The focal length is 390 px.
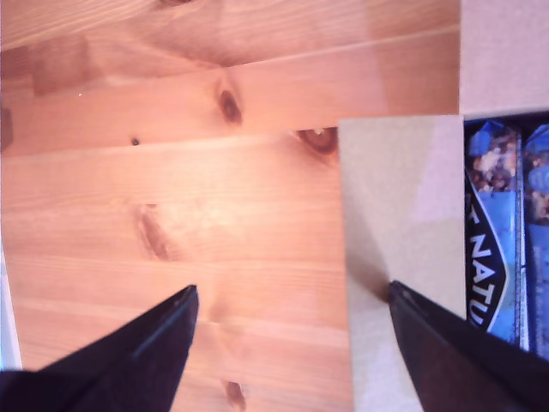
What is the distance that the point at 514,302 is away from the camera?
158 mm

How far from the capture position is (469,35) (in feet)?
0.44

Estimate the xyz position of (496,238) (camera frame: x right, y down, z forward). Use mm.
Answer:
(88, 11, 158)

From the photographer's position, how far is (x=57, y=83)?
342mm

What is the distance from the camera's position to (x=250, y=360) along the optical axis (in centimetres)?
29.5

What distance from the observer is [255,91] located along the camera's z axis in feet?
0.88

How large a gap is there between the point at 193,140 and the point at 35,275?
22.7 centimetres

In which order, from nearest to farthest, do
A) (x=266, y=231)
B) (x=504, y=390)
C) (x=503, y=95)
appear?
1. (x=504, y=390)
2. (x=503, y=95)
3. (x=266, y=231)

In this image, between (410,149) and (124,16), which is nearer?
(410,149)

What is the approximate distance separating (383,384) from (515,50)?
0.403 feet

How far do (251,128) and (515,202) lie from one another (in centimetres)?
17.1

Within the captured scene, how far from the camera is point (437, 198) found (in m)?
0.14

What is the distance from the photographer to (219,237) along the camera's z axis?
0.29 meters

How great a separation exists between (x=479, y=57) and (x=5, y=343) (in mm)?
495

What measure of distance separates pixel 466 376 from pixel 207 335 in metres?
0.25

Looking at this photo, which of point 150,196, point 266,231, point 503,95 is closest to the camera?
point 503,95

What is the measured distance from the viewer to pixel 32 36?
34.8 cm

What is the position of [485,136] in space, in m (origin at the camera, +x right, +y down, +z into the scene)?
(0.083, -0.030, 0.158)

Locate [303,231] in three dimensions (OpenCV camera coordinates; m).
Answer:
(0.016, 0.014, 0.266)

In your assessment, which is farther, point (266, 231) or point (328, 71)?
point (266, 231)

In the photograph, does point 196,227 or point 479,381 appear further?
point 196,227

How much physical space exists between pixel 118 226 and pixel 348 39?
0.23m

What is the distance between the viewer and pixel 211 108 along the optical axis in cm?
28.3
